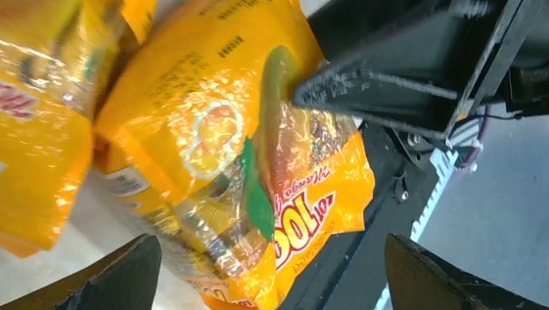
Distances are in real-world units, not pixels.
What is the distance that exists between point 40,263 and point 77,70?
10.9cm

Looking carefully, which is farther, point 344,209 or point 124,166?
point 344,209

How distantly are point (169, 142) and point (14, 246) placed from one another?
80 mm

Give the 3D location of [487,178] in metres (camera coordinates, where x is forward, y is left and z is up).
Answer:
(0.510, -0.258, -0.029)

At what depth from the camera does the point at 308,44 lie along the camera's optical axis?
0.229 m

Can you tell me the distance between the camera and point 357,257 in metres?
0.350

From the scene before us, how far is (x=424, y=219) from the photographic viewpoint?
1.363ft

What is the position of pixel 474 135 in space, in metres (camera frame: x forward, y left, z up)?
(0.483, -0.226, 0.022)

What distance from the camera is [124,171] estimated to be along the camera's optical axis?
6.71 inches

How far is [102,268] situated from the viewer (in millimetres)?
104

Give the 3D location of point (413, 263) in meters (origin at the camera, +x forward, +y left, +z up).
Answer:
(0.113, -0.038, -0.030)

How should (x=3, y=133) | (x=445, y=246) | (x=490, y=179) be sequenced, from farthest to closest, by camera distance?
(x=490, y=179) > (x=445, y=246) > (x=3, y=133)

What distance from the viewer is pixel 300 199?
0.236m

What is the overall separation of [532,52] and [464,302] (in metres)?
0.179

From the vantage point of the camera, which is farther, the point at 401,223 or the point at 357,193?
the point at 401,223

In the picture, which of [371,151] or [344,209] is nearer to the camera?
[344,209]

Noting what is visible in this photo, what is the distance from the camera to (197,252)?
0.634 ft

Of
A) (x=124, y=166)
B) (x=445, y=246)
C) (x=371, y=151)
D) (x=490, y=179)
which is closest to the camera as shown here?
(x=124, y=166)

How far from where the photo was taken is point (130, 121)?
168 mm

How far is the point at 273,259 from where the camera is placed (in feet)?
0.712

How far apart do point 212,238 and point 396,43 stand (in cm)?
12.2

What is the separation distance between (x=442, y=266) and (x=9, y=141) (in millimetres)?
140
